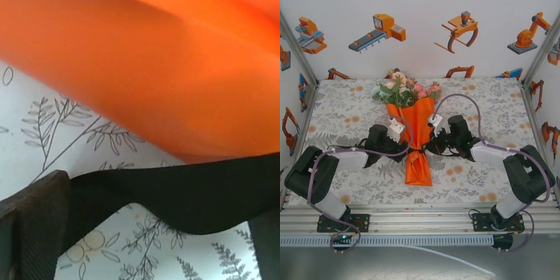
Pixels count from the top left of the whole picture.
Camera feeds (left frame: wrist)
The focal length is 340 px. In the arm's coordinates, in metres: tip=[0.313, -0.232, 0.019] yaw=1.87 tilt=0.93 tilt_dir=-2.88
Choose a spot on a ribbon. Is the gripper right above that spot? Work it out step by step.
Ribbon: pixel (225, 192)
Spot straight below the gripper: (155, 179)
Error right in the picture: about 0.024 m
Error up in the picture: about -0.003 m
Picture right, in the arm's axes = (cos(yaw), sin(yaw)) = (cos(1.87), sin(1.87)) = (-0.295, 0.956)
Picture up, in the arm's axes = (-sin(yaw), cos(yaw)) = (-0.956, -0.295)
Move = error right * picture right + error up * picture up = 0.024 * (-0.295, 0.956) + (-0.003) * (-0.956, -0.295) = (-0.004, 0.024) m
Goal = tip + move = (0.313, -0.232) + (-0.004, 0.024) = (0.309, -0.208) m
Length of the move = sqrt((-0.004)^2 + 0.024^2) = 0.024 m
Lined up (within 0.02 m)? 0.024 >= 0.02, so no
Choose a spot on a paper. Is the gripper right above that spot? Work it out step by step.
Paper: pixel (181, 58)
Spot straight below the gripper: (155, 179)
Error right in the picture: about 0.007 m
Error up in the picture: about 0.043 m
Picture right, in the arm's axes = (cos(yaw), sin(yaw)) = (cos(1.87), sin(1.87)) = (-0.295, 0.956)
Picture up, in the arm's axes = (-sin(yaw), cos(yaw)) = (-0.956, -0.295)
Move = error right * picture right + error up * picture up = 0.007 * (-0.295, 0.956) + 0.043 * (-0.956, -0.295) = (-0.043, -0.006) m
Goal = tip + move = (0.313, -0.232) + (-0.043, -0.006) = (0.270, -0.238) m
Length of the move = sqrt((-0.043)^2 + (-0.006)^2) = 0.043 m
Lined up (within 0.02 m)? 0.043 >= 0.02, so no
